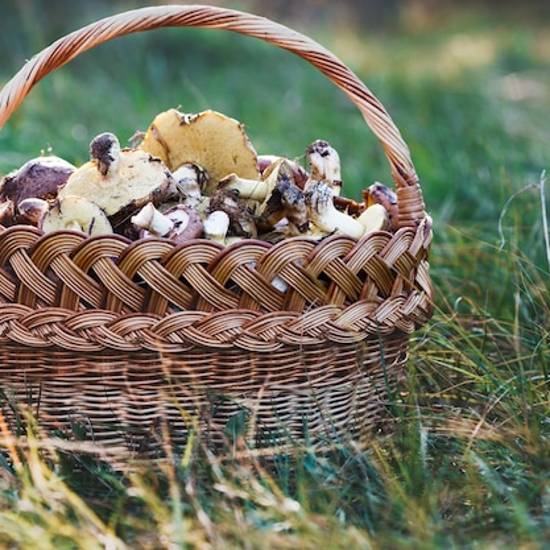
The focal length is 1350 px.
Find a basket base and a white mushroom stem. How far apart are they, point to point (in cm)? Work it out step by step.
Basket base: at (180, 393), depth ≈ 100.7 cm
White mushroom stem: at (330, 213), depth ≈ 107.4 cm
Difference in the image plane ≈ 17.8 cm
Depth difference = 107.4 - 100.7 = 6.7 cm
Distance = sqrt(difference in the image plane^2 + depth difference^2) = sqrt(17.8^2 + 6.7^2) = 19.0 cm
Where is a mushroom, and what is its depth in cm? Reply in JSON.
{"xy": [202, 143], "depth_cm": 112.6}
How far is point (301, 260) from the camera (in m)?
1.01
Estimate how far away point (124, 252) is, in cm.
97.3
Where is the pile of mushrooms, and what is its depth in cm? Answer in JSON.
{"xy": [187, 189], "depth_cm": 108.4}
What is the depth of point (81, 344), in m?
0.98
